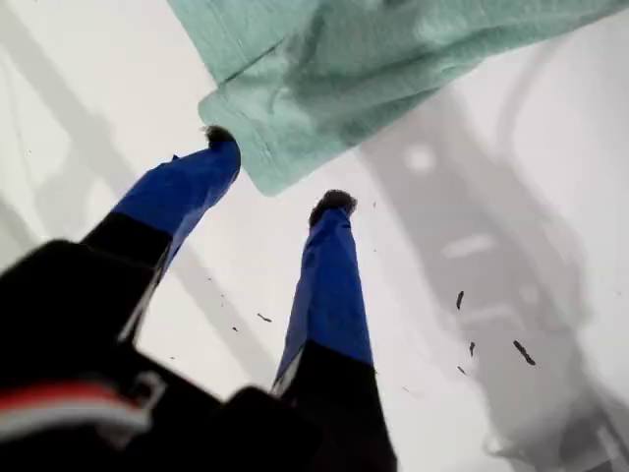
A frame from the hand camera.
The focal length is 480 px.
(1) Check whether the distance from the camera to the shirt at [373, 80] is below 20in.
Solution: Yep
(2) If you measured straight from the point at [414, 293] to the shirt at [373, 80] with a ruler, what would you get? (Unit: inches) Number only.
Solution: 4.3
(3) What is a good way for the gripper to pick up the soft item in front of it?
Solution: Pinch its edge gently and lift slowly
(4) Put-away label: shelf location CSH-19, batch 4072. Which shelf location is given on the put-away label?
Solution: The shelf location is CSH-19.
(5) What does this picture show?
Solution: Two gripper fingers wrapped in blue with dark tips reach toward a folded mint-green piece of fabric on a white surface with a few dark specks.
